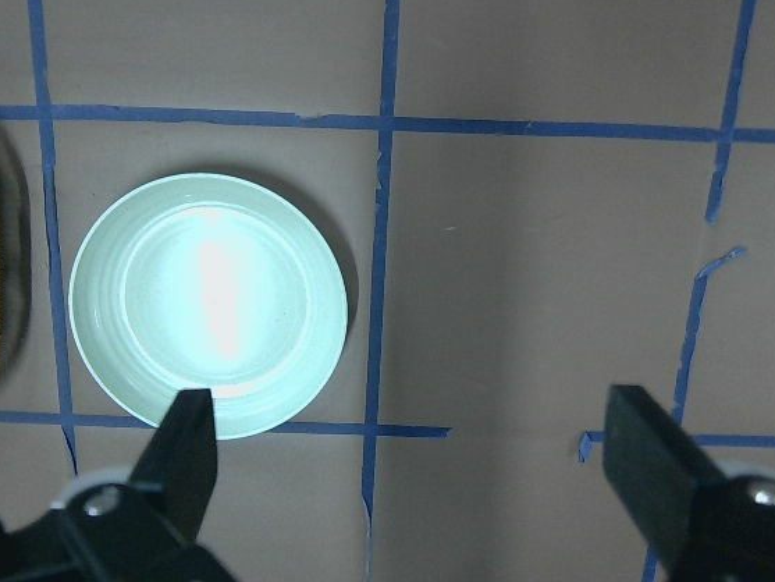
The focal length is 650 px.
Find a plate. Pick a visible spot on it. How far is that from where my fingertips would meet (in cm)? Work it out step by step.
Where the fingertips would meet: at (408, 404), depth ≈ 15.9 cm
Plate: at (206, 284), depth ≈ 47.7 cm
Ahead = object depth − fingertip depth = 47.7 − 15.9 = 31.8 cm
Right of the fingertips ≈ -12.5 cm
Down from the fingertips ≈ -1.1 cm
Straight-line distance = √(ahead² + right² + down²) = √(31.8² + (-12.5)² + (-1.1)²) = 34.2 cm
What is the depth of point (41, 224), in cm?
47.2
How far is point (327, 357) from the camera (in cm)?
47.6
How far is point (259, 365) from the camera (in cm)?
49.0
